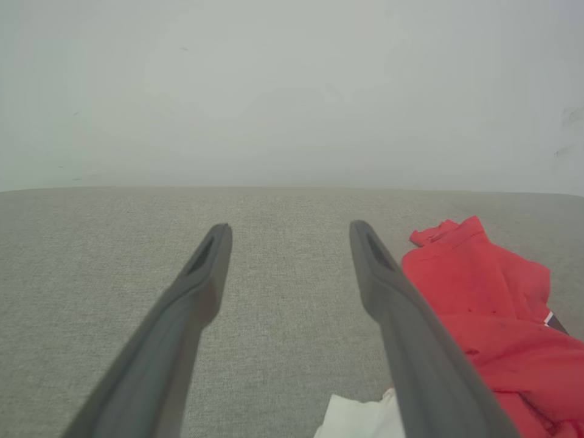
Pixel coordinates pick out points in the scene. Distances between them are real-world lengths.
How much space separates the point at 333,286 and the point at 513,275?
16.6cm

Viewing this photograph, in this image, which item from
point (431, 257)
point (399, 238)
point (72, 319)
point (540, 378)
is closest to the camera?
point (540, 378)

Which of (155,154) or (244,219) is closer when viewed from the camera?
(244,219)

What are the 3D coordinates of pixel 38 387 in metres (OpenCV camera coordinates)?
(-0.170, 0.113, 0.200)

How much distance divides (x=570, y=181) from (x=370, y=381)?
2.850 feet

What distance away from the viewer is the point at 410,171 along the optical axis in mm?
667

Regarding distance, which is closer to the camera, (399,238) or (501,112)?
(399,238)

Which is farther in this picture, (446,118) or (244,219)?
(446,118)

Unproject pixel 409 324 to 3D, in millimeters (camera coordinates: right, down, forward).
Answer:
(27, 24, 67)

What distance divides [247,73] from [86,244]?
38.4 cm

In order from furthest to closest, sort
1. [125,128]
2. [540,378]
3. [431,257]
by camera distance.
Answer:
[125,128]
[431,257]
[540,378]

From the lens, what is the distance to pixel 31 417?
0.186 meters

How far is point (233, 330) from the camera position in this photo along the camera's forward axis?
0.240 m

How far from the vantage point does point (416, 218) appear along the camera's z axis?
15.47 inches

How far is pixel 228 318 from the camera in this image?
0.813ft

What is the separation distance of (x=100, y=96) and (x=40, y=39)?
11.8 cm

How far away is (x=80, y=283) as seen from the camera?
10.66 inches

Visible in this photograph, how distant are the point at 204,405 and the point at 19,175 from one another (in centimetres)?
69.3

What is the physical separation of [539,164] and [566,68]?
22.2 centimetres

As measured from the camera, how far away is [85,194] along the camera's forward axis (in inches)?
16.23

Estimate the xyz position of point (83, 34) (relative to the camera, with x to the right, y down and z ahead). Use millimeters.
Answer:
(-345, -305, 480)

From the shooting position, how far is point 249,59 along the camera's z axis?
0.516m

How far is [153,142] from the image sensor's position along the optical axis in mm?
591
